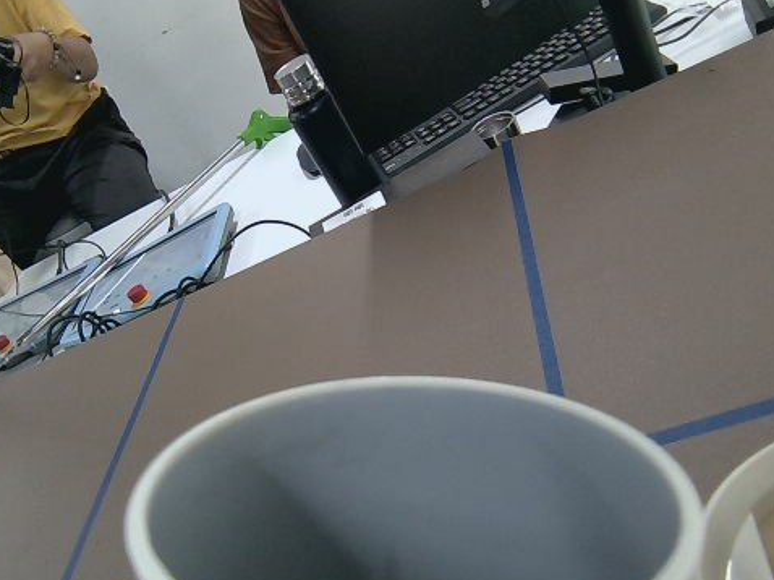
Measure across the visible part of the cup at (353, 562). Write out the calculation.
True size ≈ 8.3 cm
Edge pixels: (130, 562), (698, 562)
Apparent size = 698 - 130 = 568 px
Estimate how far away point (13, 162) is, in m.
1.89
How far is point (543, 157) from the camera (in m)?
0.68
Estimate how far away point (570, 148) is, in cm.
66.4
